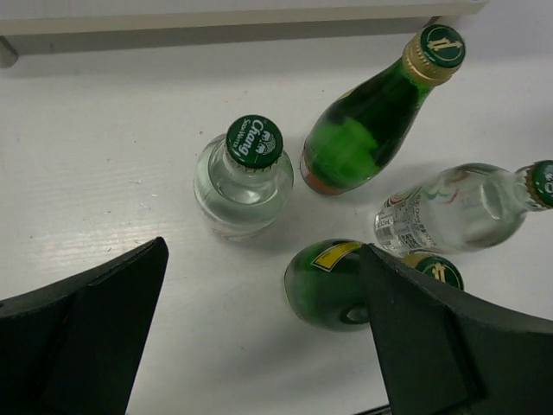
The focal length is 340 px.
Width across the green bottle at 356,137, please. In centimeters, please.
around 4.3 centimeters
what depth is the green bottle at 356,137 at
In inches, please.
around 9.1 inches
